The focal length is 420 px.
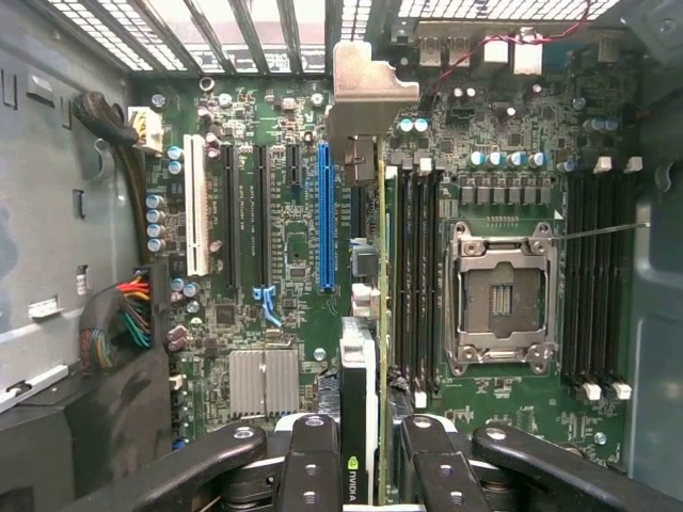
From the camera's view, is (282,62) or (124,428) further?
(282,62)

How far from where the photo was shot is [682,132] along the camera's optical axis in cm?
24.4

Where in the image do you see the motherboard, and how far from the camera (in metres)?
(267, 320), 0.276 metres

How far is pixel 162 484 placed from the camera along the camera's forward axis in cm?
7.8

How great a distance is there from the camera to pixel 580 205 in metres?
0.275

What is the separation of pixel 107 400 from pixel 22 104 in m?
0.131

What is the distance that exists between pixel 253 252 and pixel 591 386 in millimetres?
237

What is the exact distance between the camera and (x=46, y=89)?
18.5cm

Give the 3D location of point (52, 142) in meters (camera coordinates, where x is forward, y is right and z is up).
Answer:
(0.190, -0.131, 0.054)

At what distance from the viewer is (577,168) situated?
271 mm

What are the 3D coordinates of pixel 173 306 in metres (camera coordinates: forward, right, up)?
(0.271, -0.108, -0.030)

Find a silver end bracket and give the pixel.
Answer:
(359,90)

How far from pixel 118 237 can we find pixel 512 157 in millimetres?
246

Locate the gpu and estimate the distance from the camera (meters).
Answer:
[361, 374], 0.126 meters

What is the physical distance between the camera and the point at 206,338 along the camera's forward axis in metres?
0.275

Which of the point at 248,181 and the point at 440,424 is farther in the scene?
the point at 248,181

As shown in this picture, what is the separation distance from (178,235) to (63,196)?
0.258ft

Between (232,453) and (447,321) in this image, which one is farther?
(447,321)

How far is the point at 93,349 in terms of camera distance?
0.203 meters

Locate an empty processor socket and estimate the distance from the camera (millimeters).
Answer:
[499, 298], 279 millimeters

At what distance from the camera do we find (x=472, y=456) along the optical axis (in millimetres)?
96
